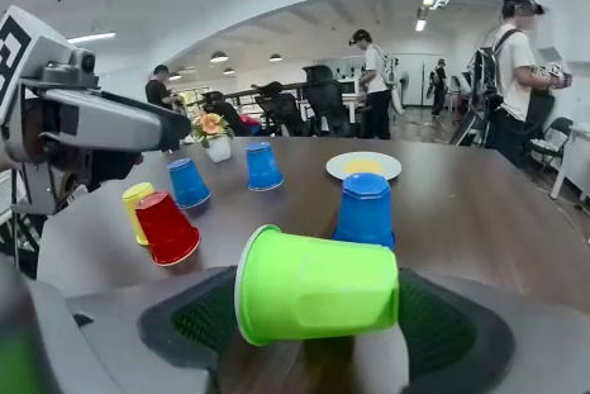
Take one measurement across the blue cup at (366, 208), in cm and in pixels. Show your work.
Actual size ≈ 5.1 cm
Endpoints: (340, 204), (390, 212)
Apparent size = √((390 - 340)² + (212 - 204)²) = 51 px
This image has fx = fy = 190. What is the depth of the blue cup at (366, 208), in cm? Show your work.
Depth = focal length · actual size / apparent size = 190 · 5.1 / 51 = 19.0 cm
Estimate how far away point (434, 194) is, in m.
0.290
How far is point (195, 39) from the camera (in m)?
2.716
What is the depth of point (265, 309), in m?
0.074
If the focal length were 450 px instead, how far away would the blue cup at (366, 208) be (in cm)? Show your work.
Depth = focal length · actual size / apparent size = 450 · 5.1 / 51 = 45.0 cm
